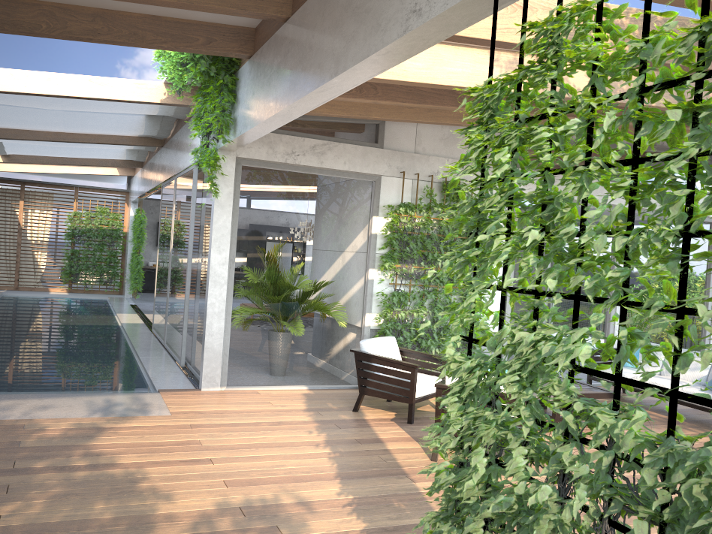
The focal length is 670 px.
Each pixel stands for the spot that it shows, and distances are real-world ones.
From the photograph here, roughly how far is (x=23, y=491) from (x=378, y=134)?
5.56 meters

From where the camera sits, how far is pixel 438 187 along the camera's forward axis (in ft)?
28.1

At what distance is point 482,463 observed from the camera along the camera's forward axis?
2.38 m

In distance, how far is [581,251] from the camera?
2.03 metres

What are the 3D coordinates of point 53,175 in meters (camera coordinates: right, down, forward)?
(-8.64, -2.62, 19.03)

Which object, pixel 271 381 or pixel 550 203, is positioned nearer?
pixel 550 203

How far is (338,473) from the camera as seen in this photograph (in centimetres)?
498

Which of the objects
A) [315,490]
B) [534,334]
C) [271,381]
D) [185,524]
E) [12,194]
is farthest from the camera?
[12,194]

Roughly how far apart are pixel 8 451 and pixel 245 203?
12.0 ft

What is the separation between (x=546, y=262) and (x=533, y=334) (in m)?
0.25

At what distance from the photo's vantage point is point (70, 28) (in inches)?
220

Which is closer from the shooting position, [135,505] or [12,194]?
[135,505]

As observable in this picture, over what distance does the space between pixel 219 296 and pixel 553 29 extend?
18.9 feet

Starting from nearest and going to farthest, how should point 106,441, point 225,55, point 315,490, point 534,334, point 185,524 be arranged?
point 534,334 < point 185,524 < point 315,490 < point 106,441 < point 225,55

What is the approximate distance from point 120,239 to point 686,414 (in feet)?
53.1

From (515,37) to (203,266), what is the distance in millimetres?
4999

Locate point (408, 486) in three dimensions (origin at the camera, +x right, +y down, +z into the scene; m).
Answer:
(0.38, 1.59, 4.81)

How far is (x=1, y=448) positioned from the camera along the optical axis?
499cm

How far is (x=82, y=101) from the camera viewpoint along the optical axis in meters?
8.85

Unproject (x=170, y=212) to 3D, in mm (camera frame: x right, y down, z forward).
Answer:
(-3031, -897, 10903)

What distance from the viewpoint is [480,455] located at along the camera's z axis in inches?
94.4

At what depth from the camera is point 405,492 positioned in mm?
4684

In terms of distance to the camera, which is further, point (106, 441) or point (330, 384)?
point (330, 384)
